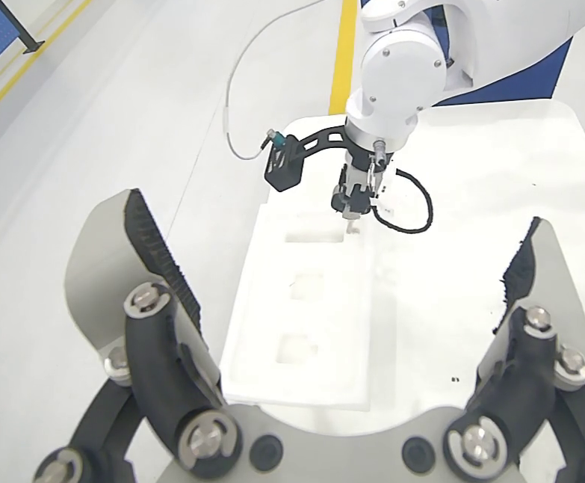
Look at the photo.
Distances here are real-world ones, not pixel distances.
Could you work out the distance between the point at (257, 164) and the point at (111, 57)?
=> 5.5 feet.
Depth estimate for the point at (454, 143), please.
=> 2.1 feet.
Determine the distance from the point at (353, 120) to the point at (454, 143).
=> 1.2 feet.
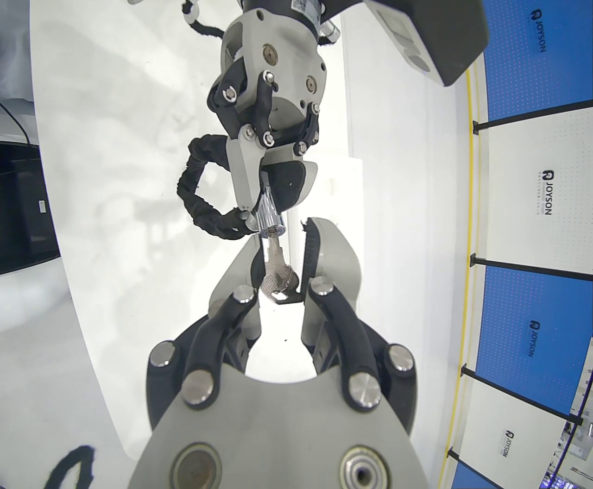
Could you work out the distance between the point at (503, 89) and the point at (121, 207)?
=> 11.5 feet.
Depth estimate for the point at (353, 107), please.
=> 4.5 feet.
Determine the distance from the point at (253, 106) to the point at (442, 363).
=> 10.5 feet.
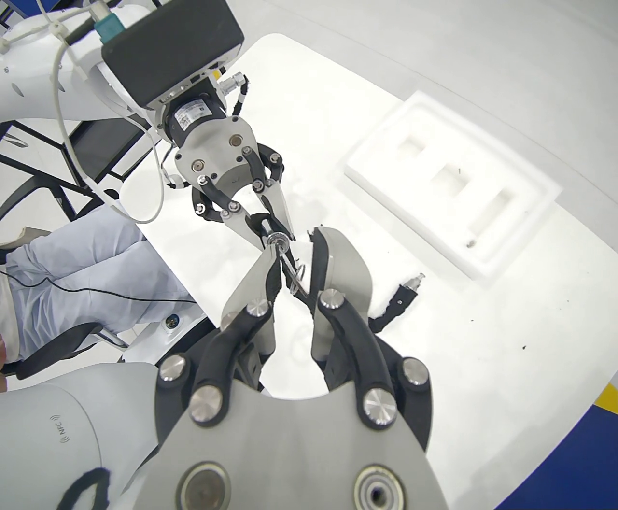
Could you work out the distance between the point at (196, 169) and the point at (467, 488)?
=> 1.9 feet.
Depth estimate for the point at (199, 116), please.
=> 0.6 feet.
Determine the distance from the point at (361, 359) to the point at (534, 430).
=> 1.7 feet.
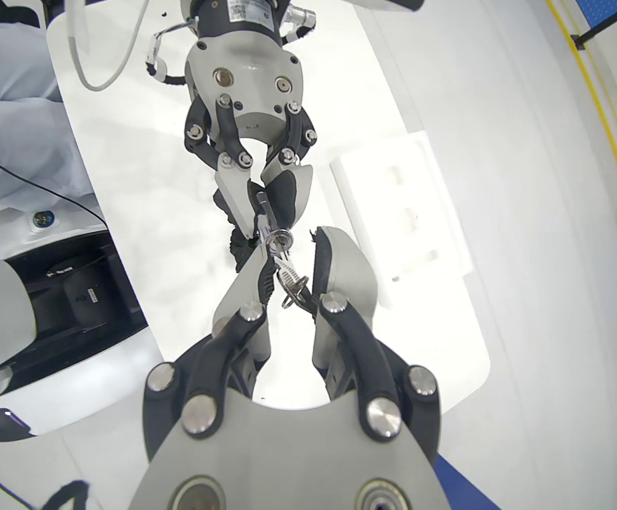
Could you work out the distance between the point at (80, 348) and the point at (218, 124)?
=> 2.6 feet.
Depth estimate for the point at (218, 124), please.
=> 0.5 feet.
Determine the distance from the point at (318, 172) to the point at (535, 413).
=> 6.4 feet.
